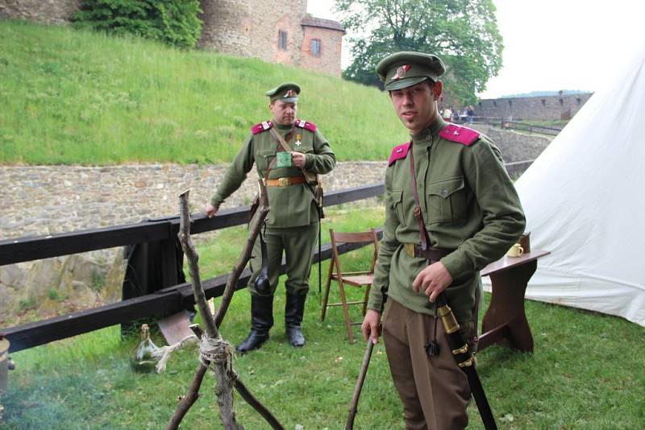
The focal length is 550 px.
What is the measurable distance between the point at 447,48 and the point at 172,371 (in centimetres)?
3440

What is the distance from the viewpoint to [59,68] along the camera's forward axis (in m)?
15.8

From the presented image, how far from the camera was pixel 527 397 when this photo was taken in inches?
136

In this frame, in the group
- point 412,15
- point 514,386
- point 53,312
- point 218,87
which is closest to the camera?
point 514,386

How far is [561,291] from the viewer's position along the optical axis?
516 cm

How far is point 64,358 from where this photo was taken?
422 cm

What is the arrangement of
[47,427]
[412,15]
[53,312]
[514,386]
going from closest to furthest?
[47,427]
[514,386]
[53,312]
[412,15]

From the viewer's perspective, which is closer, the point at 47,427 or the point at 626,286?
the point at 47,427

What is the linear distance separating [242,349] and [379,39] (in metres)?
34.6

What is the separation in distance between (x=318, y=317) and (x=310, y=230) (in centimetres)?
113

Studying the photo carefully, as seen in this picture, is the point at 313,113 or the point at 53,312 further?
the point at 313,113

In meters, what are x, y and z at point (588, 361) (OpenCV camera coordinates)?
(1.91, 1.05, 3.93)

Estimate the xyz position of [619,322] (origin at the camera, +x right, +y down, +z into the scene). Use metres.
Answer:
(2.52, 0.91, 4.65)

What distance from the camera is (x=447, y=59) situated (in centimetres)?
3441

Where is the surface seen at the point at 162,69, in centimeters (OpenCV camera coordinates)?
(-542, -493, 1855)

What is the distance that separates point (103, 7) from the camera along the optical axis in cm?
2127

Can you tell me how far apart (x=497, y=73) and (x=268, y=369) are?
35180 millimetres

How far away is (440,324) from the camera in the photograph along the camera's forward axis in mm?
2096

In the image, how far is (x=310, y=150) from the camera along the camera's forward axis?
14.3ft

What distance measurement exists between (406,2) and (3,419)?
117ft

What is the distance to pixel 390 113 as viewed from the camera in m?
23.9

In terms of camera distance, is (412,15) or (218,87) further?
(412,15)

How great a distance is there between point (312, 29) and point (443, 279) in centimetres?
3355
